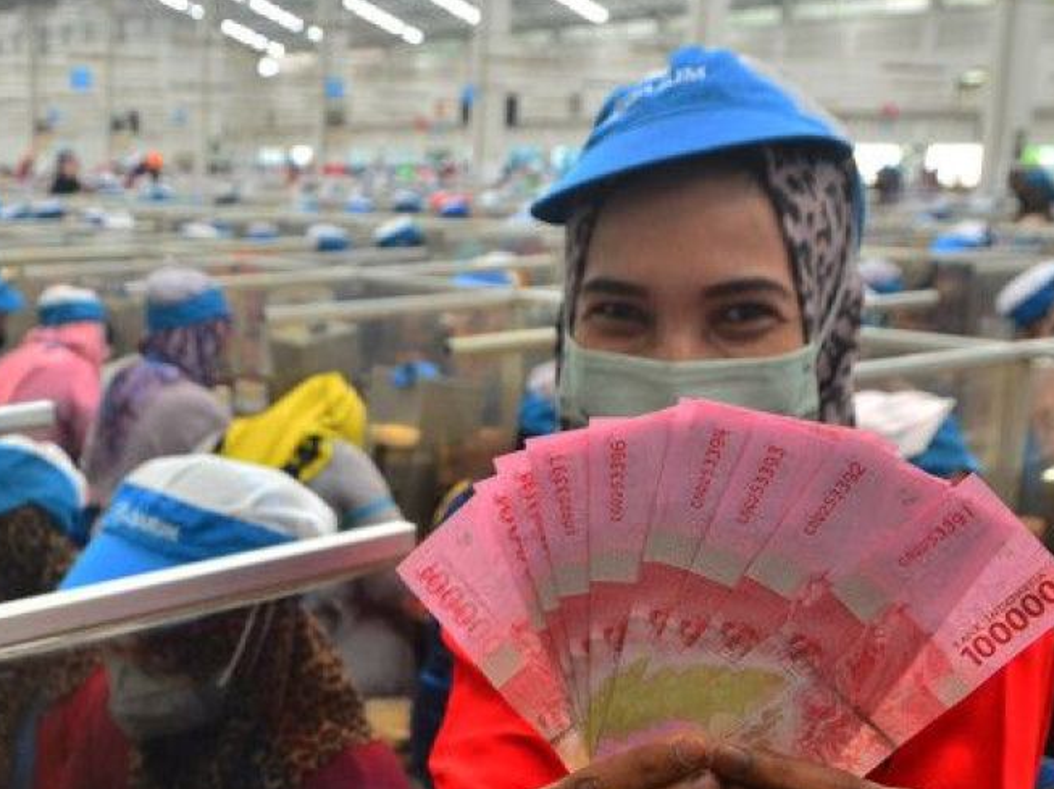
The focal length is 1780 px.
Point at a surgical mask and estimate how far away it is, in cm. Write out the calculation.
Location: (685, 379)
Opposite edges: (560, 381), (815, 381)
Span in pixels = 815 − 560 = 255 px
Physical span ≈ 14.8 cm
Depth = focal length × physical span / span in pixels = 1780 × 14.8 / 255 = 103.3 cm
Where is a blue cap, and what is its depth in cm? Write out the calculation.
Location: (688, 125)
Opposite edges: (530, 210), (812, 105)
Span in pixels = √((812 − 530)² + (210 − 105)²) = 301 px
Physical span ≈ 17.7 cm
Depth = focal length × physical span / span in pixels = 1780 × 17.7 / 301 = 104.7 cm
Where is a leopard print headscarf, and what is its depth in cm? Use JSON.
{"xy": [833, 323], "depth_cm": 107.3}
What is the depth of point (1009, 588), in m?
0.724
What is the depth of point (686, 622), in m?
0.770
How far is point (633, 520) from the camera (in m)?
0.756
